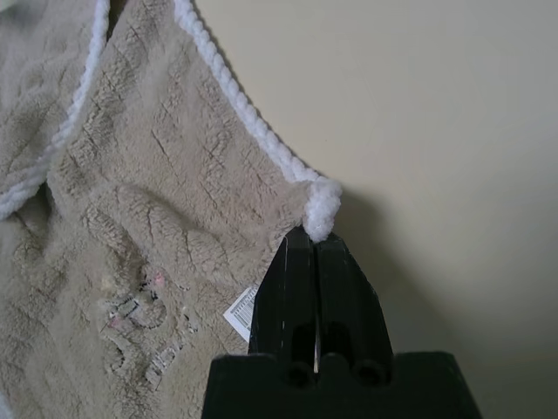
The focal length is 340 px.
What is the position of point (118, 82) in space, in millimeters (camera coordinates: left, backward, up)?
(90, -197, 74)

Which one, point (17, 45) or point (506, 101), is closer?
point (506, 101)

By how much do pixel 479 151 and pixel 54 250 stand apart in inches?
9.17

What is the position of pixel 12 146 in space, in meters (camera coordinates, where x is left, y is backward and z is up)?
(0.171, -0.222, 0.042)

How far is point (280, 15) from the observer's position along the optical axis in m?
0.190

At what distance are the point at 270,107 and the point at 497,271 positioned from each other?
0.425 ft

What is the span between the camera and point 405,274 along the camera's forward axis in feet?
0.506

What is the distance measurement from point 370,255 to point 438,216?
3.5 centimetres

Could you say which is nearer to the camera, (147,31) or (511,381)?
(511,381)

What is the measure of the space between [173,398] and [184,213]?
3.53 inches

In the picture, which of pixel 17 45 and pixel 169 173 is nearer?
pixel 169 173

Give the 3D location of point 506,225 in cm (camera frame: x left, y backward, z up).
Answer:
(-9.9, -14.5, -0.6)

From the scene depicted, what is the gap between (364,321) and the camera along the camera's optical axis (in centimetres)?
8.1

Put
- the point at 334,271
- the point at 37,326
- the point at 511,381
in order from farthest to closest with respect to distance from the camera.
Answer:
the point at 37,326
the point at 511,381
the point at 334,271

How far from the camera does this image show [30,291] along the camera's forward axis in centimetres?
19.9

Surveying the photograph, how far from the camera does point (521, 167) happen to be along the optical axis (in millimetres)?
146

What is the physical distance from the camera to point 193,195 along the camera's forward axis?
0.176 meters

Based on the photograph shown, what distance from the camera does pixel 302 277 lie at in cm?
9.6

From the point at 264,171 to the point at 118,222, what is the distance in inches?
3.34

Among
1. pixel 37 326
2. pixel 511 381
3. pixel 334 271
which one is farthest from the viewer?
pixel 37 326

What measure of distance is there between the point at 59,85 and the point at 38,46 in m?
0.049

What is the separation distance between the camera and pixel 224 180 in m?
0.171

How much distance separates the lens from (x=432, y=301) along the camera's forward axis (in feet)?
0.489
